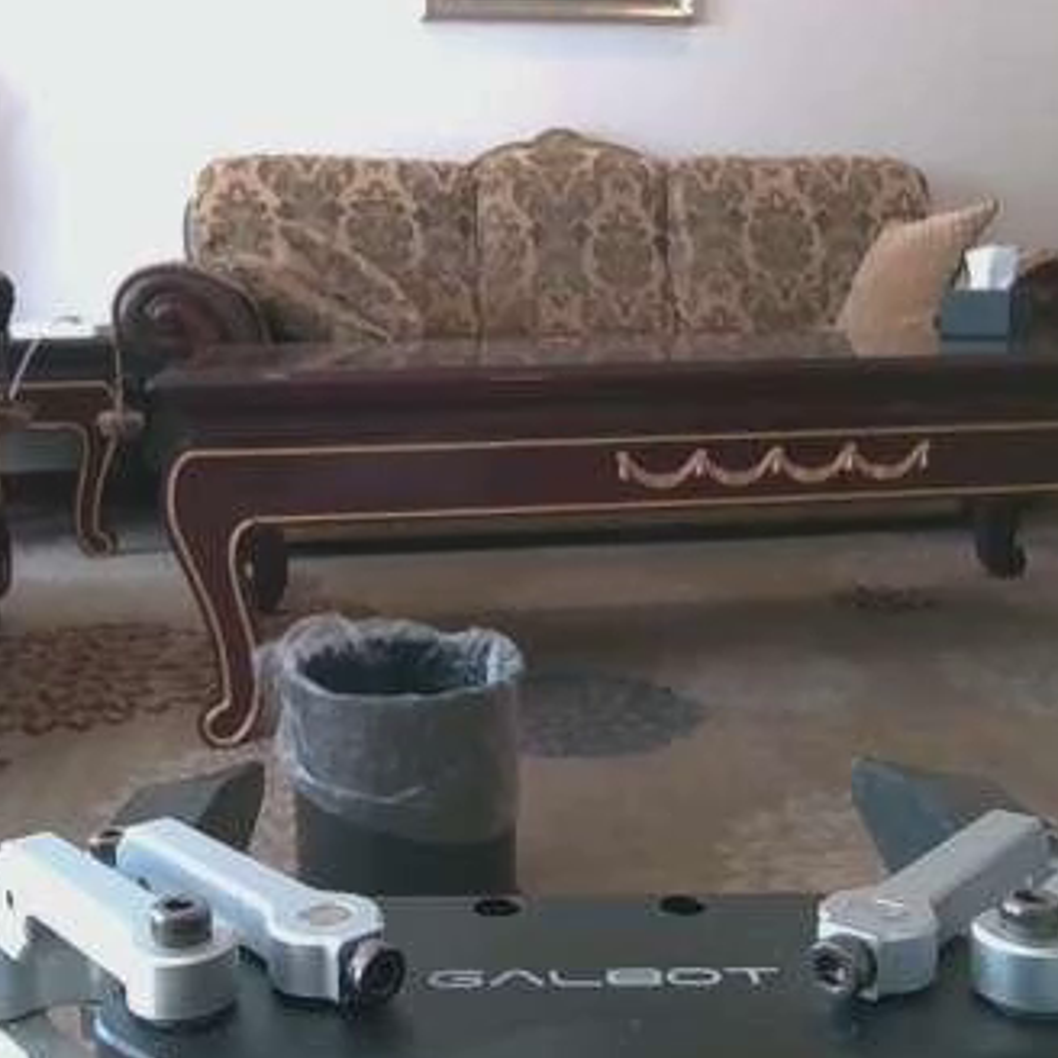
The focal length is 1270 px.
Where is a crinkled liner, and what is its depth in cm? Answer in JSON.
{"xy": [395, 711], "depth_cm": 106.8}
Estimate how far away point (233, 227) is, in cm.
317.2
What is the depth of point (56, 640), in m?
2.152
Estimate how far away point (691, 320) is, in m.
3.329
